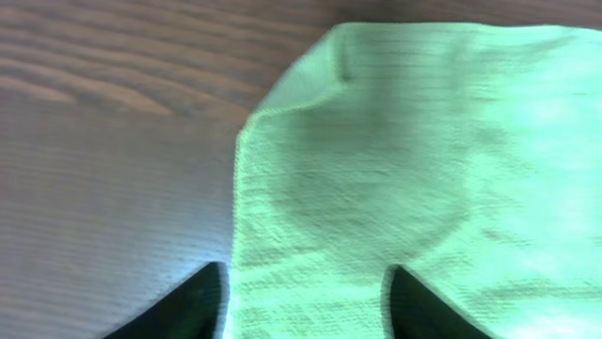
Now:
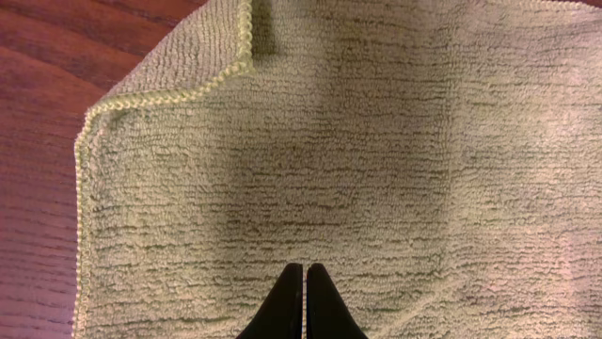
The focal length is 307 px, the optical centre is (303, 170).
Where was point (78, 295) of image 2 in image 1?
[235, 230]
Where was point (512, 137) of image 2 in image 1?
[512, 123]
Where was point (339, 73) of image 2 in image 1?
[386, 87]
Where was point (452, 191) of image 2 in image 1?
[472, 162]
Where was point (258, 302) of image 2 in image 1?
[343, 236]
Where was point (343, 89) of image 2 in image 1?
[389, 96]
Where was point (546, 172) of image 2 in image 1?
[541, 146]
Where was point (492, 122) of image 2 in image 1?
[496, 113]
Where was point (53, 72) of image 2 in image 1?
[215, 100]
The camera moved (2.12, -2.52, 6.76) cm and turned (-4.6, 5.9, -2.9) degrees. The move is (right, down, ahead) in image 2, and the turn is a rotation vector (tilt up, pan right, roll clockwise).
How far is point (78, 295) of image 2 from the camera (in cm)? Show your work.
In image 1: (235, 230)
Lens distortion: small
Without the rotation = (235, 230) rotated by (4.6, -5.9, 2.9) degrees = (200, 202)
Disparity in x = 200 − 78 = 122 px
Pixels from centre = 200 − 303 = -103 px
Depth = (focal length × move right − pixels from centre × move ahead) ÷ disparity = (307 × 2.12 − (-103) × 6.76) ÷ 122 = (650.84 − (-696.28)) ÷ 122 = 1347.12 ÷ 122 = 11.0 cm
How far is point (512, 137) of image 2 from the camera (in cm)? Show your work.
In image 1: (512, 123)
Lens distortion: small
Without the rotation = (512, 123) rotated by (4.6, -5.9, 2.9) degrees = (474, 111)
Disparity in x = 474 − 512 = -38 px
Pixels from centre = 474 − 303 = 171 px
Depth = (focal length × move right − pixels from centre × move ahead) ÷ disparity = (307 × 2.12 − 171 × 6.76) ÷ (-38) = (650.84 − 1155.96) ÷ (-38) = -505.12 ÷ (-38) = 13.3 cm
